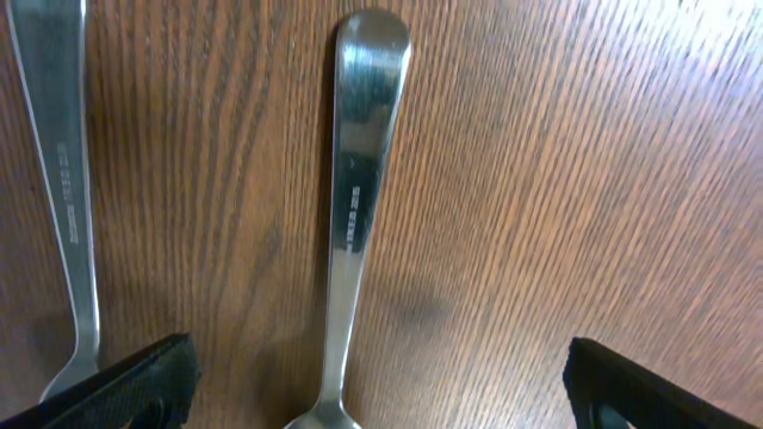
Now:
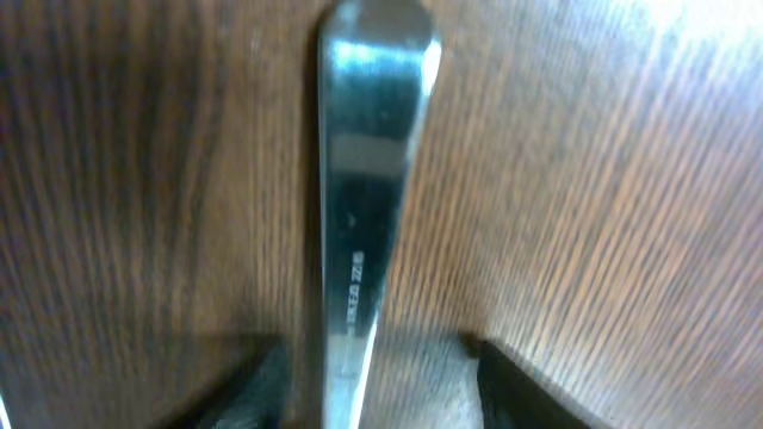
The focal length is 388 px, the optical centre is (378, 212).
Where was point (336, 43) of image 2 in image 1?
[346, 44]
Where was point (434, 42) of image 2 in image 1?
[409, 44]
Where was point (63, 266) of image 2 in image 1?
[150, 195]
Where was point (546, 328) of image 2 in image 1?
[495, 260]
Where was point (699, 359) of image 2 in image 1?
[615, 292]
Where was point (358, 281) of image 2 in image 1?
[355, 209]
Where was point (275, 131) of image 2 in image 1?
[303, 102]
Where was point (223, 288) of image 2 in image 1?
[259, 217]
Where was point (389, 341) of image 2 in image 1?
[378, 265]
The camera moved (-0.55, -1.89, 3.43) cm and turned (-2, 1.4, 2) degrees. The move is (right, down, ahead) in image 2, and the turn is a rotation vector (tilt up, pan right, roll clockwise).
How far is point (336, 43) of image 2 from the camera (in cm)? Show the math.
Match in image 1: (346, 44)
Lens distortion: small
With the camera's turn undone = (346, 44) rotated by (2, -1.4, -2) degrees = (330, 29)
Shift in y = 29 - 43 = -14 px
Pixels from centre = 29 - 212 = -183 px
Depth = (focal length * move down - pixels from centre * move ahead) / shift = (388 * (-1.89) - (-183) * 3.43) / (-14) = (-733.32 - (-627.69)) / (-14) = -105.63 / (-14) = 7.5 cm
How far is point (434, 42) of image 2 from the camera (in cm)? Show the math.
Match in image 1: (409, 44)
Lens distortion: small
With the camera's turn undone = (409, 44) rotated by (2, -1.4, -2) degrees = (394, 27)
Shift in x = 394 - 434 = -40 px
Pixels from centre = 394 - 378 = 16 px
Depth = (focal length * move right - pixels from centre * move ahead) / shift = (388 * (-0.55) - 16 * 3.43) / (-40) = (-213.4 - 54.88) / (-40) = -268.28 / (-40) = 6.7 cm
